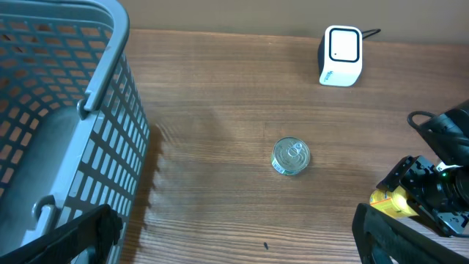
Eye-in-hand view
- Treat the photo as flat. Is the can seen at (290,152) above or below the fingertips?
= above
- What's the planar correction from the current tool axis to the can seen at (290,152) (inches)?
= right: 4.4, down: 6.9
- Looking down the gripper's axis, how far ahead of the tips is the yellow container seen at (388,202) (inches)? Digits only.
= 8.7
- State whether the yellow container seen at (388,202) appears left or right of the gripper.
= right
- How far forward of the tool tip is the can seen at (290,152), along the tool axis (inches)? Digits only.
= 13.5
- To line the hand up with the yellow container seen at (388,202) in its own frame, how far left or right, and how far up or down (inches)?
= right: 9.8, down: 7.7
